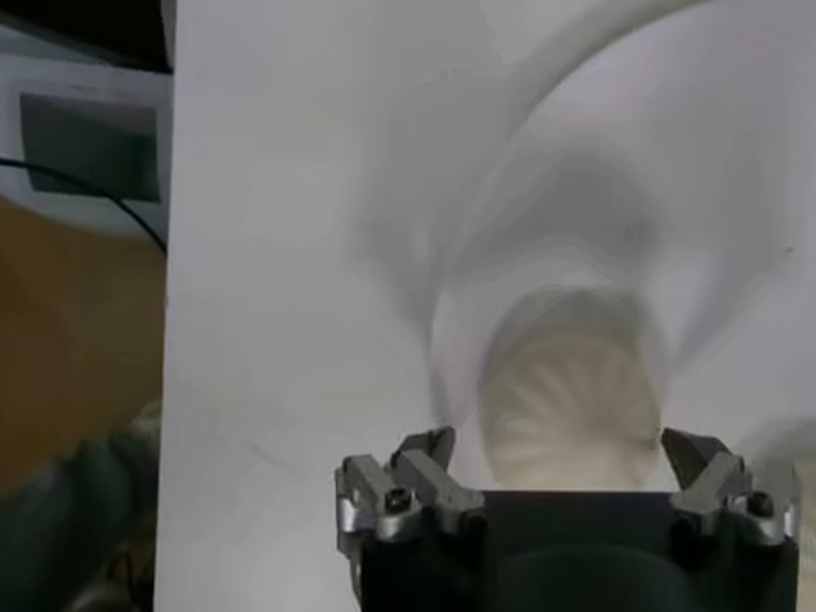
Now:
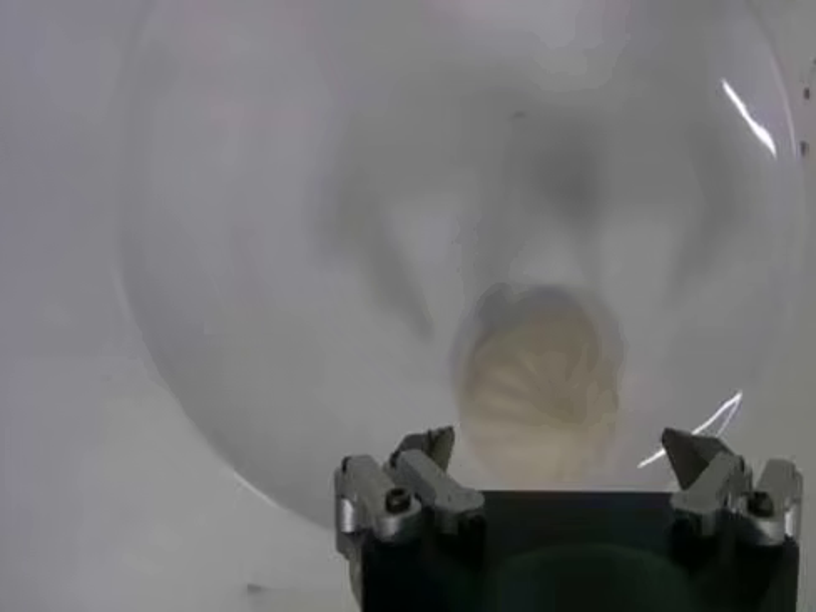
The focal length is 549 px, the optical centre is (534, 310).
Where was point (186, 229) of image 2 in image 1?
[473, 377]
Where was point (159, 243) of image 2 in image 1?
[450, 390]
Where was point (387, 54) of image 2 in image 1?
[659, 195]
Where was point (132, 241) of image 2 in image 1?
[426, 388]
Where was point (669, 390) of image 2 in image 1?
out of view
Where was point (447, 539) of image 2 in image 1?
on the gripper
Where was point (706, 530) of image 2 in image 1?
on the gripper
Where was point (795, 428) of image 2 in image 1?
out of view
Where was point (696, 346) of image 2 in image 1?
out of view
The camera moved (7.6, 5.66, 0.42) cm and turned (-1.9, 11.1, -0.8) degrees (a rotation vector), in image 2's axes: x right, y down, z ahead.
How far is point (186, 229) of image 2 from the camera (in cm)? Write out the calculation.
Match in image 1: (473, 377)
Lens distortion: small
Corrected for the turn = (473, 377) rotated by (1.9, -11.1, 0.8) degrees = (361, 359)
Parallax in x = 361 - 186 = 175 px
Pixels from centre = 361 - 534 = -173 px
Depth = (focal length * move right - pixels from centre * move ahead) / parallax = (549 * 7.6 - (-173) * 0.42) / 175 = (4172.4 - (-72.66)) / 175 = 4245.06 / 175 = 24.3 cm
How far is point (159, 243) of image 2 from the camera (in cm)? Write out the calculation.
Match in image 1: (450, 390)
Lens distortion: small
Corrected for the turn = (450, 390) rotated by (1.9, -11.1, 0.8) degrees = (336, 373)
Parallax in x = 336 - 159 = 177 px
Pixels from centre = 336 - 534 = -198 px
Depth = (focal length * move right - pixels from centre * move ahead) / parallax = (549 * 7.6 - (-198) * 0.42) / 177 = (4172.4 - (-83.16)) / 177 = 4255.56 / 177 = 24.0 cm
